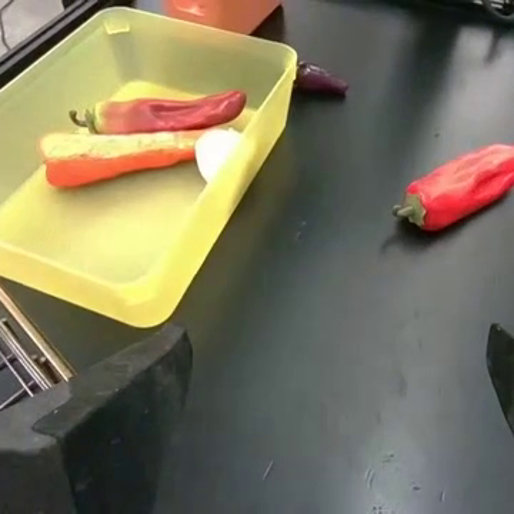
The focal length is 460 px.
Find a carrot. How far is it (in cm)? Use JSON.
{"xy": [112, 162], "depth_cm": 35.8}
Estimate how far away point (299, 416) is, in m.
0.275
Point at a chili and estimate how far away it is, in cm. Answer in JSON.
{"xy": [162, 110], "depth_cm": 38.2}
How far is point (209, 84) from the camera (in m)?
0.429
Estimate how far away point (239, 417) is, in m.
0.273
